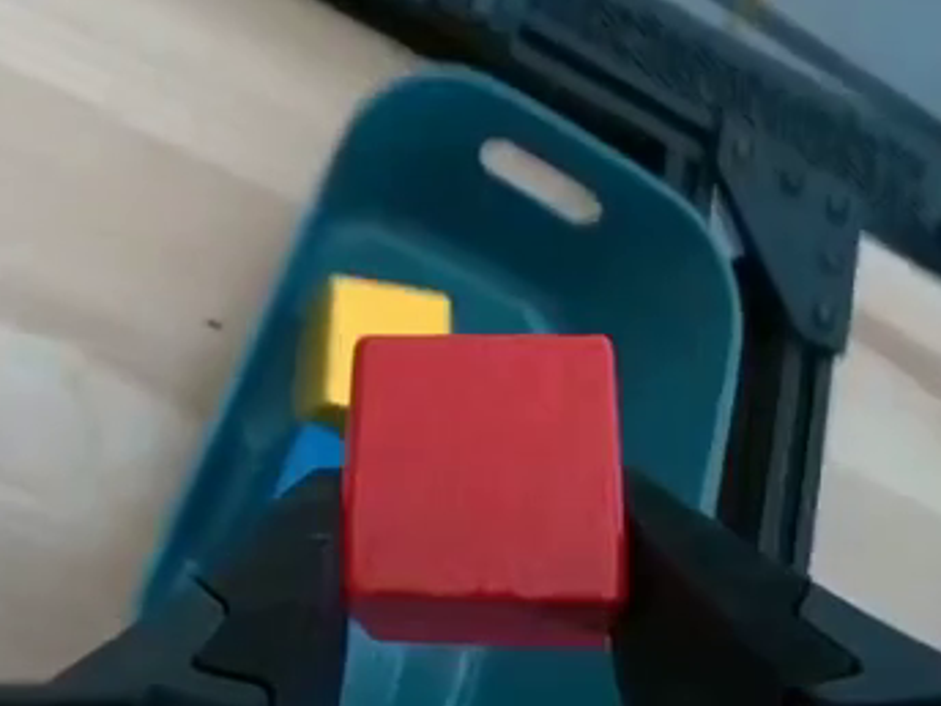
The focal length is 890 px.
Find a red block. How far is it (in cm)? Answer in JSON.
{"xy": [482, 537], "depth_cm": 8.9}
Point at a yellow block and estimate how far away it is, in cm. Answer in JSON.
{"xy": [362, 305], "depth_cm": 20.2}
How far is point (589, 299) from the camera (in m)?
0.243
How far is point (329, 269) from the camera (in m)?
0.233
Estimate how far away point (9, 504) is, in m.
0.193
